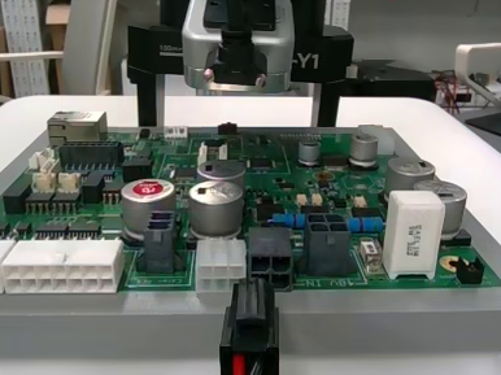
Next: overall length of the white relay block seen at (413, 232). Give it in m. 0.025m.
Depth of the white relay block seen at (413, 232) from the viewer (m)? 0.146m.
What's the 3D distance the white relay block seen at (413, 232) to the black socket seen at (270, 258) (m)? 0.042m.
